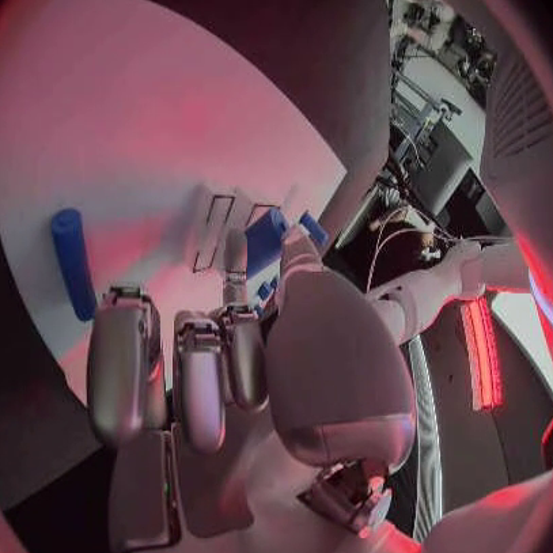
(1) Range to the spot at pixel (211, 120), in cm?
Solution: Maybe 8.4 cm.
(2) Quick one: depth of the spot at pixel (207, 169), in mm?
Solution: 102 mm from the camera.
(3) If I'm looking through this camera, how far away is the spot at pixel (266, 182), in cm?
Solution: 15.8 cm, roughly.
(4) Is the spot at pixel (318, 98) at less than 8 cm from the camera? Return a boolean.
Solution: false
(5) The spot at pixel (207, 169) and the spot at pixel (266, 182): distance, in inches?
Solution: Close to 2.6 in.
